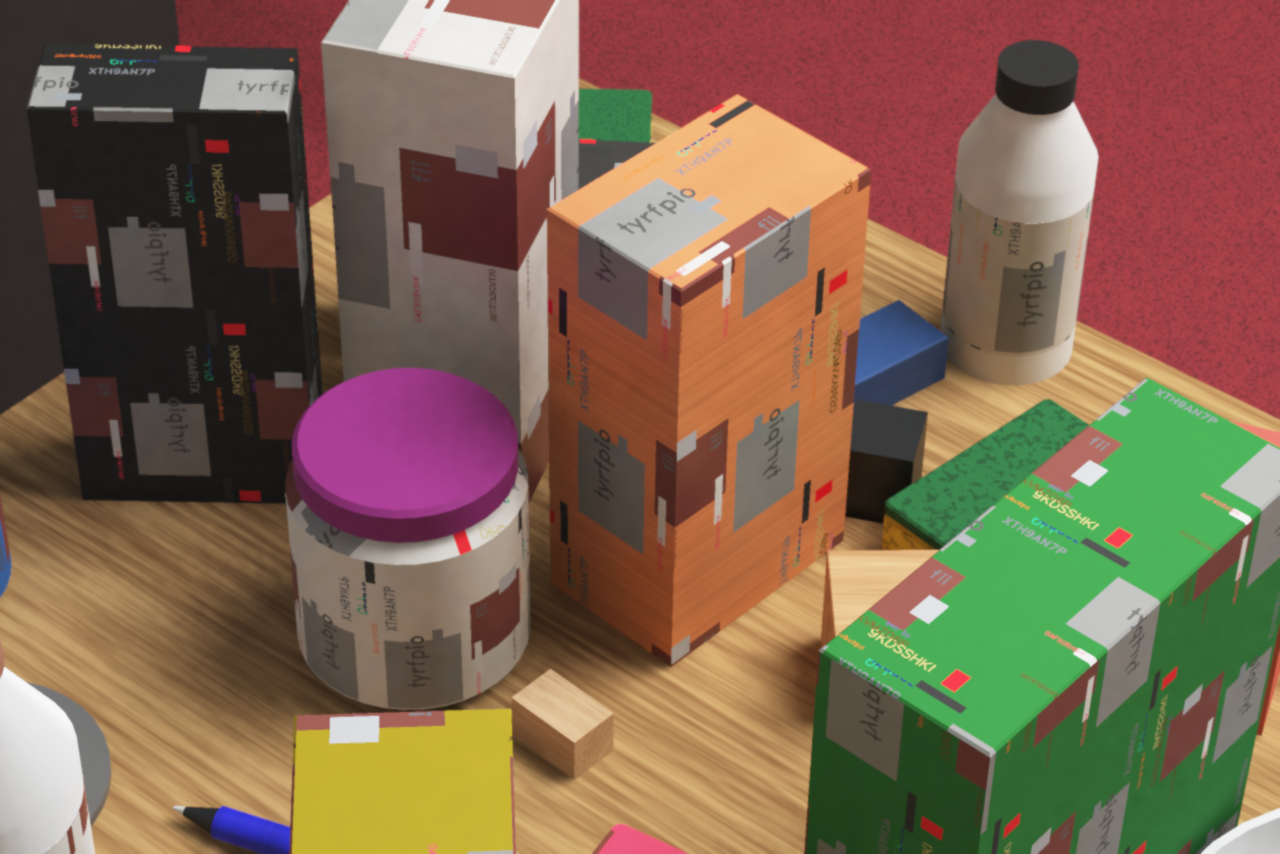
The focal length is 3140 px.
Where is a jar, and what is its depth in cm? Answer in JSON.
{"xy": [409, 538], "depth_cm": 104.2}
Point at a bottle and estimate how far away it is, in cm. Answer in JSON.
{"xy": [1020, 222], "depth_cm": 118.1}
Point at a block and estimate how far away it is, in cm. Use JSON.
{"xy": [882, 456], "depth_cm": 115.2}
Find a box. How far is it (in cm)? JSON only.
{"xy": [452, 189], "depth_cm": 108.0}
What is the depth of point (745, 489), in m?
1.093
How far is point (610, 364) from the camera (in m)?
1.051
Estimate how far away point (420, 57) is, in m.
1.048
